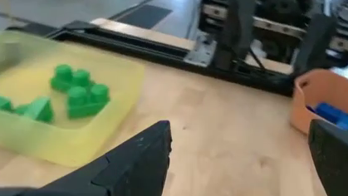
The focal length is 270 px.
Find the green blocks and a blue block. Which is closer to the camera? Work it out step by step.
Green blocks: at (77, 88), depth ≈ 39.7 cm
Blue block: at (333, 113), depth ≈ 49.9 cm
Compare the depths: 39.7 < 49.9
Closer: green blocks
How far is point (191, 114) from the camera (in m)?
0.461
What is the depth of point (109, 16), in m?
3.349
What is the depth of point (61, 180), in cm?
6.2
